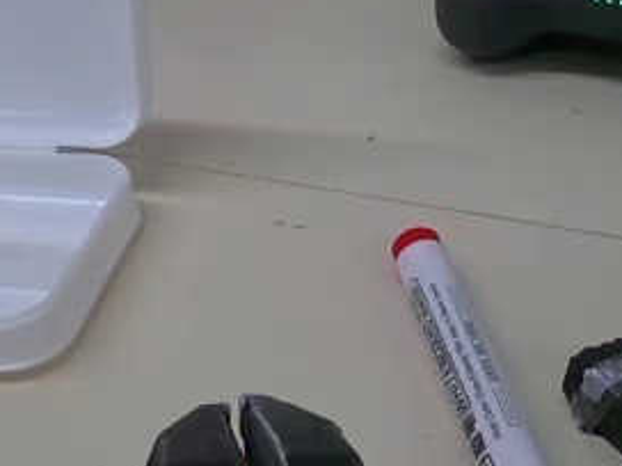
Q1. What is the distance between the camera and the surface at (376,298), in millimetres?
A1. Looks like 243 millimetres.

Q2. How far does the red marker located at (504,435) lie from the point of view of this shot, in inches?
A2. Roughly 7.8 inches.

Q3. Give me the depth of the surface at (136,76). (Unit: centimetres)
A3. Somewhere near 28.2 centimetres.

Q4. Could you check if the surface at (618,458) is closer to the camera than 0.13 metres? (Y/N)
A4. N

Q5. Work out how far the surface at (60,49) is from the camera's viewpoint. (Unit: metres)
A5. Maybe 0.281 metres.

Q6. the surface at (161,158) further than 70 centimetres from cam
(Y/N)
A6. N

